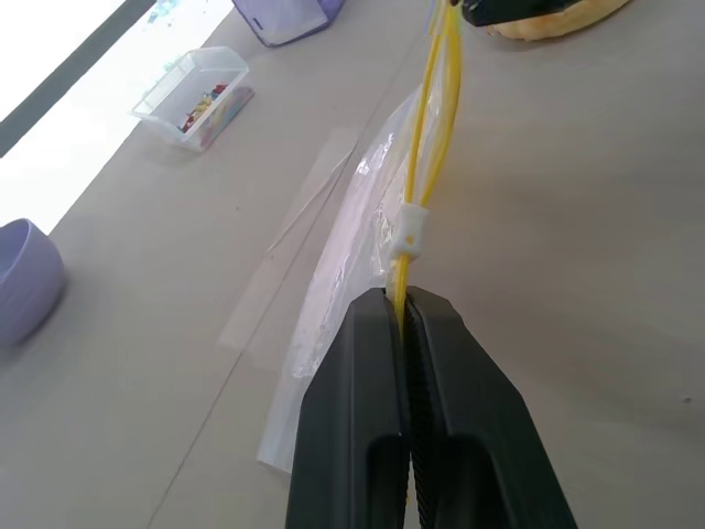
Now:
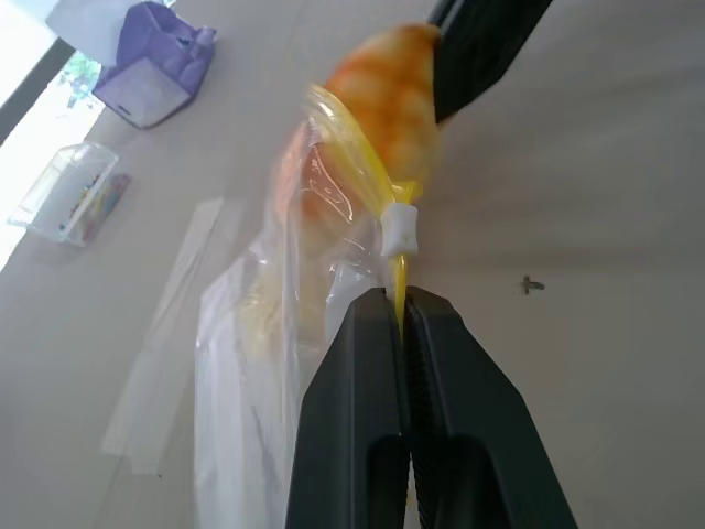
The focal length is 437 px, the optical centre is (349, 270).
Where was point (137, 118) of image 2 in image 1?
[267, 34]
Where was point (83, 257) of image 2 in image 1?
[196, 162]
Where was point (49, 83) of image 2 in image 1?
out of view
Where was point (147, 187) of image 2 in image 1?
[270, 106]
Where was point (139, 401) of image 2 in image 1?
[251, 310]
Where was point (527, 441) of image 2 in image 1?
on the gripper
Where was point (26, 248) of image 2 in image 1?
[137, 143]
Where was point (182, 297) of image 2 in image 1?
[305, 220]
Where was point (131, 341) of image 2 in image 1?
[245, 252]
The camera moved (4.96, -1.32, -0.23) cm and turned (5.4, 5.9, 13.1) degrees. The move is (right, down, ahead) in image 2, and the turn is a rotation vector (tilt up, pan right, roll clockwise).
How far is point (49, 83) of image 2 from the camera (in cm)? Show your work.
Match in image 1: out of view, so can't triangulate
Depth by eye ≈ 80.8 cm
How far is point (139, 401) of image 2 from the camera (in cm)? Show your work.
Match in image 1: (251, 310)
Lens distortion: small
Corrected for the turn = (251, 310) rotated by (-5.4, -5.9, -13.1) degrees = (218, 381)
Shift in x = 218 - 139 = 79 px
Pixels from centre = 218 - 349 = -131 px
Depth = (focal length × move right - pixels from centre × move ahead) / shift = (437 × 4.96 - (-131) × (-0.23)) / 79 = (2167.52 - 30.13) / 79 = 2137.39 / 79 = 27.1 cm
